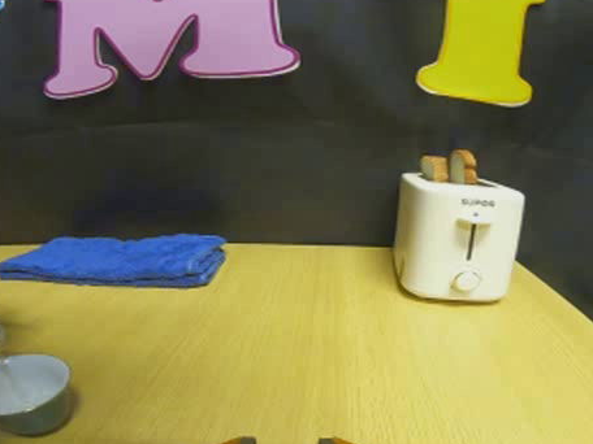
Operator: What's the depth of the surface at 552,203 in this frame in centimetres? A rough figure will do. Number only.
Robot: 59
Operator: From the camera, how far is the surface at 468,90 in centimetres? A rough figure will do. Number only.
Robot: 55
Operator: Report the depth difference of the surface at 46,91 with respect to the white toaster at pixel 458,234. Give it in centimetres. A rough figure will do. Number only.
Robot: 13
Operator: Depth reading at the folded blue towel at pixel 113,261 in centimetres? A rough figure will do. Number only.
Robot: 54
Operator: Depth check: is the surface at 345,296 in front of the surface at 336,395 from the camera's point of view?
Robot: No
Operator: Report the depth value at the surface at 146,226. Give it in centimetres. A rough figure will do. Number only.
Robot: 65
Operator: Judge whether the surface at 472,129 lies more than 100 cm away from the camera.
Robot: No
